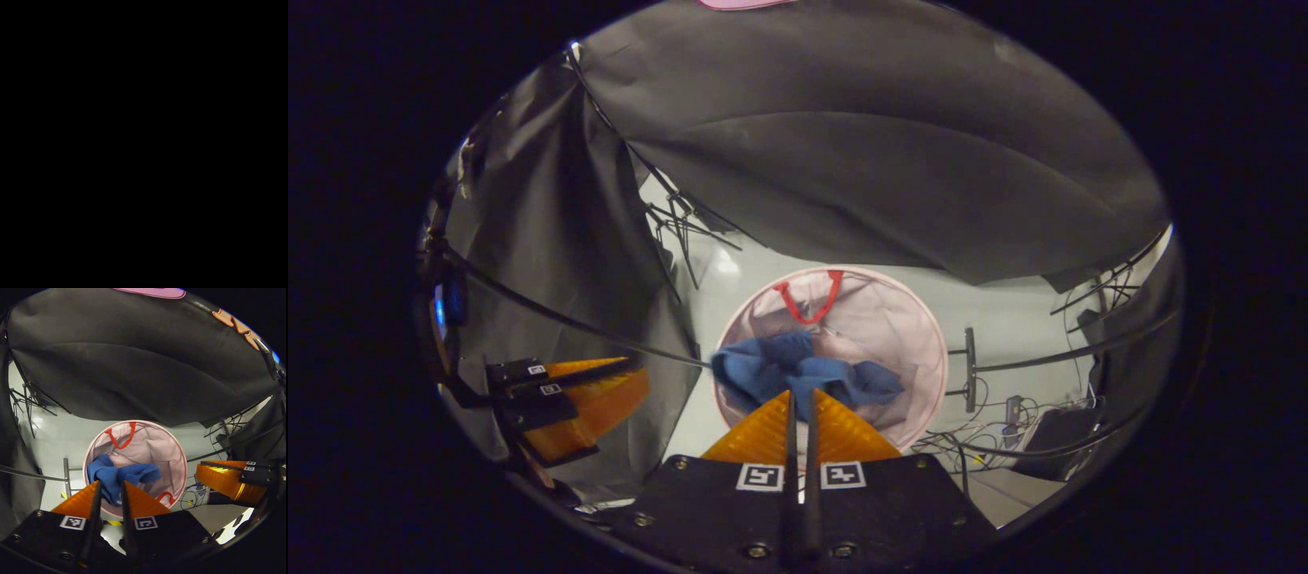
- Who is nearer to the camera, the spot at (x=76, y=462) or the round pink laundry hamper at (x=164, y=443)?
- the round pink laundry hamper at (x=164, y=443)
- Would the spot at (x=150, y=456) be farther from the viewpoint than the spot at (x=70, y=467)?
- nope
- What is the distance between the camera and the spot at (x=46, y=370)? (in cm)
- 36.8 cm
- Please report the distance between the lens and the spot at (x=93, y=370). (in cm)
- 41.3 cm
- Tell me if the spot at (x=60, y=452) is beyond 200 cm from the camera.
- nope
